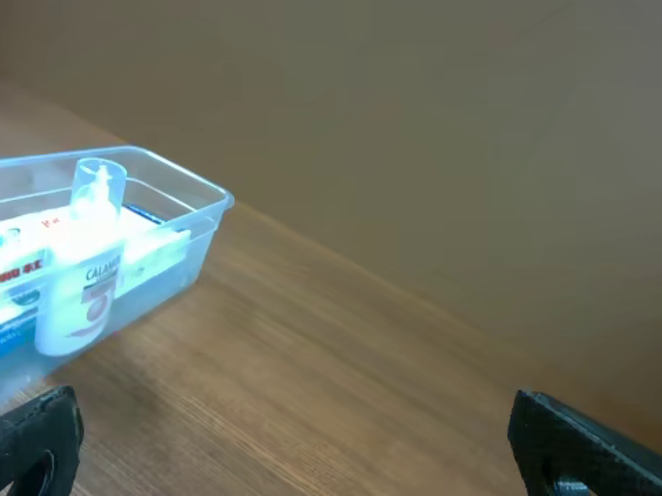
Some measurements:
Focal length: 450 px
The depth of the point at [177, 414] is 31 cm.
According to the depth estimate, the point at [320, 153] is 62 cm from the camera.
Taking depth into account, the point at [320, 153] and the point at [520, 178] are 26 cm apart.
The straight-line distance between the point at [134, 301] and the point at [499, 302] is 45 cm.
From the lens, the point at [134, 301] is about 36 cm away.
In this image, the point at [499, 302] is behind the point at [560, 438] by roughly 52 cm.
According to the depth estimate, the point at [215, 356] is 38 cm from the camera.
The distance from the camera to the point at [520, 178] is 54 cm.
